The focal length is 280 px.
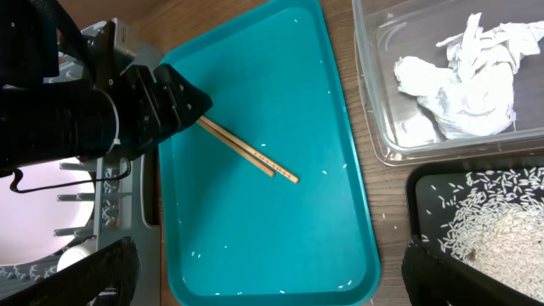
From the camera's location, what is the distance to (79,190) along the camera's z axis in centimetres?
48.0

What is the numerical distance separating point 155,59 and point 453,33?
452mm

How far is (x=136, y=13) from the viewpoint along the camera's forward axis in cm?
56.1

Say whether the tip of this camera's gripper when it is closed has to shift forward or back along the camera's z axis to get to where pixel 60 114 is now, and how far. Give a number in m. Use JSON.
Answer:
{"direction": "forward", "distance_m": 0.106}

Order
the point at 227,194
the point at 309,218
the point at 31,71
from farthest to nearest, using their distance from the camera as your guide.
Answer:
the point at 227,194 → the point at 309,218 → the point at 31,71

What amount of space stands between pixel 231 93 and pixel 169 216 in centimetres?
21.6

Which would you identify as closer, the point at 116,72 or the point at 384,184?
the point at 116,72

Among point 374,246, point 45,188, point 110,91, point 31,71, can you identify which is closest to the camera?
point 31,71

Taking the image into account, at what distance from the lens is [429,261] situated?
80mm

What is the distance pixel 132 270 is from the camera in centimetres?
9.1

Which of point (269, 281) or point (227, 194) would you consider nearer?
point (269, 281)

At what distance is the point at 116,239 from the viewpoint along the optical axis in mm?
384

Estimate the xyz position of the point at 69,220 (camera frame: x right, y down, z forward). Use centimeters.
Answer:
(-34.3, 11.8, 46.9)

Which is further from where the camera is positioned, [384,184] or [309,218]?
[309,218]

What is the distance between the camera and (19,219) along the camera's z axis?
0.428 metres

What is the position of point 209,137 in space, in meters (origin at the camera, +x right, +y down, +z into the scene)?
(-0.093, -0.023, 0.430)

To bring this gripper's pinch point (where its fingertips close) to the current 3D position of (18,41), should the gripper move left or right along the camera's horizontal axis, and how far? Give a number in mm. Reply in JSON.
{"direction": "left", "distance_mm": 153}

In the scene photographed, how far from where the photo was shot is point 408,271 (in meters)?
0.091

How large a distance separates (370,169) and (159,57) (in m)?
0.416

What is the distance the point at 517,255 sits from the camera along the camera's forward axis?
25.0cm

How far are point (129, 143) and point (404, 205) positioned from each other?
0.292 m

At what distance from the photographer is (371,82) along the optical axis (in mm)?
239

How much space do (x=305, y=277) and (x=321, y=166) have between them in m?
0.138

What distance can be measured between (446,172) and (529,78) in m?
0.116

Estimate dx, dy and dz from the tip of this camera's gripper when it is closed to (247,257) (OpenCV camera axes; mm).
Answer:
(-29, 109, 278)

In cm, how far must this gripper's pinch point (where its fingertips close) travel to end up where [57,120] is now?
19.5

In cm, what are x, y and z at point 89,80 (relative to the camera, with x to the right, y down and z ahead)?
(-16.2, -6.4, 24.6)
